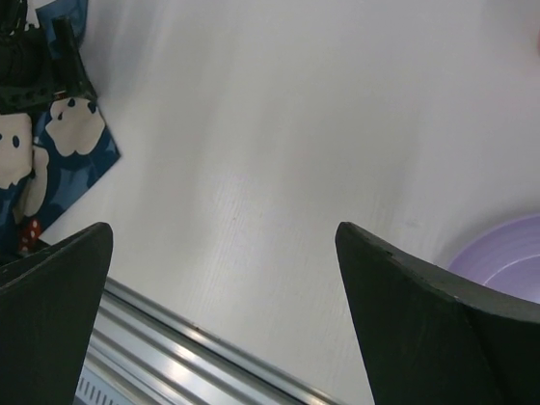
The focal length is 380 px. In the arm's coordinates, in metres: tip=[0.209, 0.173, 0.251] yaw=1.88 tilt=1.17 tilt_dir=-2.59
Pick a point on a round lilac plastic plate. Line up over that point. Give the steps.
Round lilac plastic plate: at (500, 260)
Where the gripper would land: (348, 249)
Error right in the image ≈ 0.118 m
Error up in the image ≈ -0.011 m
Image right, in the arm's axes = (cos(yaw), sin(yaw)) = (cos(1.88), sin(1.88)) = (-0.304, 0.953)
Image up, in the arm's axes = (-sin(yaw), cos(yaw)) = (-0.953, -0.304)
Move = error right × image right + error up × image up = 0.118 × (-0.304, 0.953) + (-0.011) × (-0.953, -0.304) = (-0.025, 0.116) m
New position = tip + move = (0.209, 0.173) + (-0.025, 0.116) = (0.184, 0.289) m
Length of the move = √((-0.025)² + 0.116²) = 0.119 m
Lined up to begin with (within 0.02 m)? 0.119 ≥ 0.02, so no
